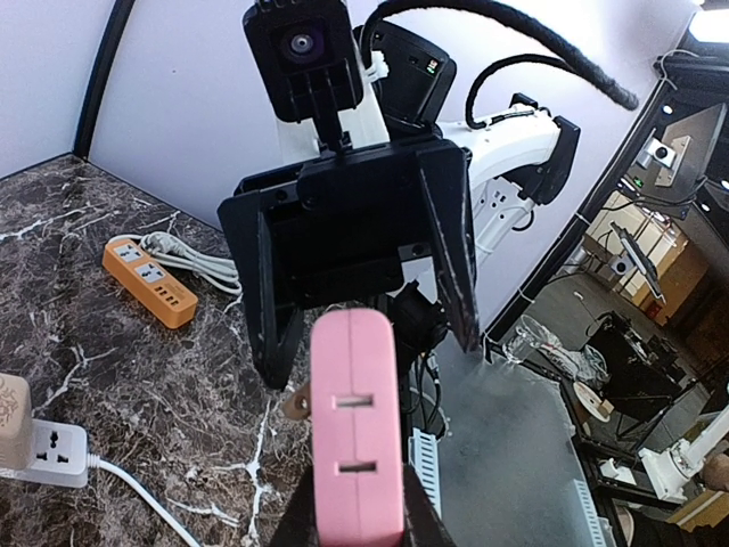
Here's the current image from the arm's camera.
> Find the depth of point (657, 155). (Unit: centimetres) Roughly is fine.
59
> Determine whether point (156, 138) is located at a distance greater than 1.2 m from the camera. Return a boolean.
false
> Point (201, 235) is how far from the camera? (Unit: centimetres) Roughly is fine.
66
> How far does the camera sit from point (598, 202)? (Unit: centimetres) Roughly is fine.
68
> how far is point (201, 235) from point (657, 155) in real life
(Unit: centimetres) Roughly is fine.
90
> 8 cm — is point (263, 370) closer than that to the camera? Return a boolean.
false
